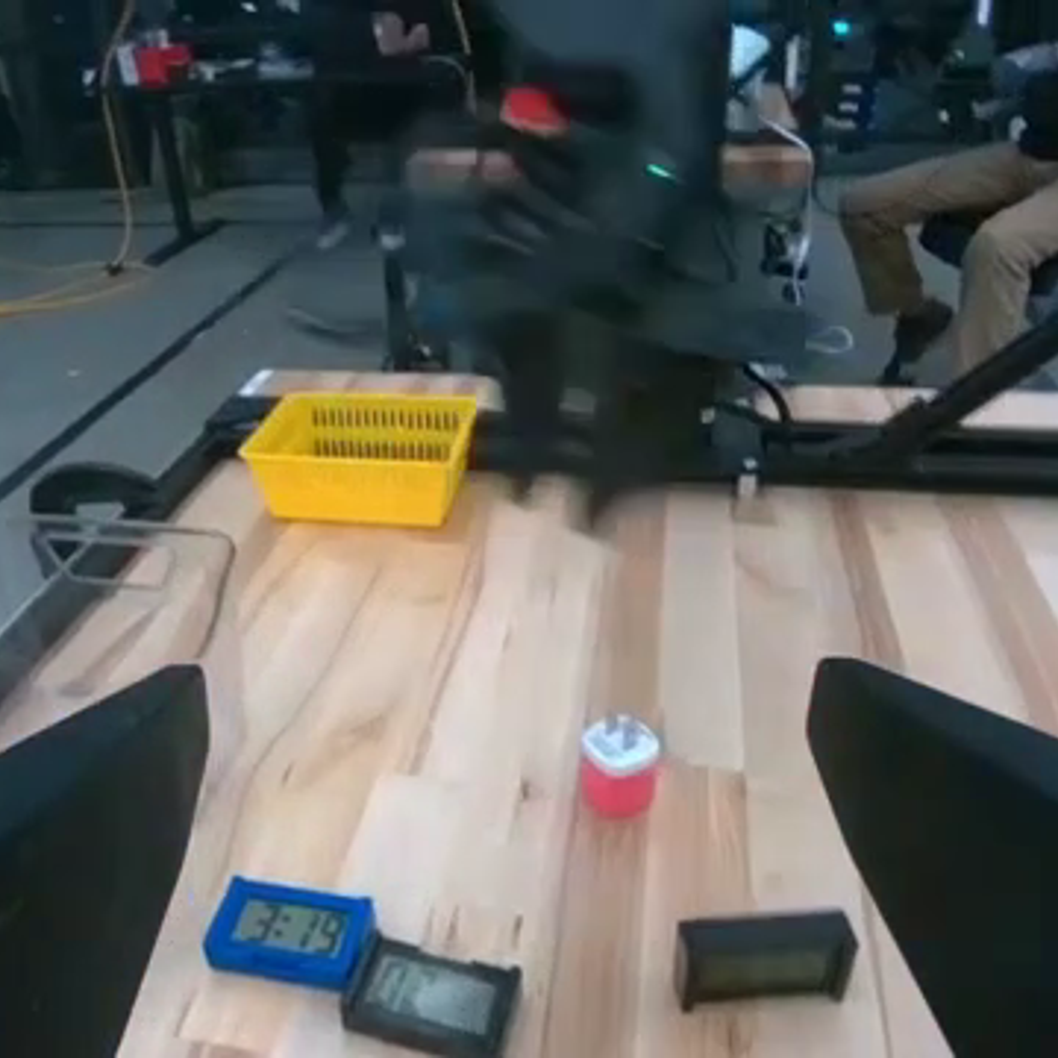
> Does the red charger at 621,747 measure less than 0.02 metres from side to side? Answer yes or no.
No
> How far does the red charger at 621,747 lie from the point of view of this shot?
0.429 metres, roughly.
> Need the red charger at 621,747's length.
I'd guess 0.047 metres.
